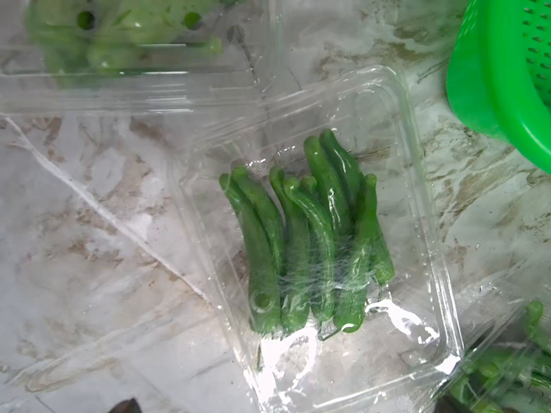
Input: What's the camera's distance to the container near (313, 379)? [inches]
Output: 9.6
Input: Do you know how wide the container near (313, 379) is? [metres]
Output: 0.178
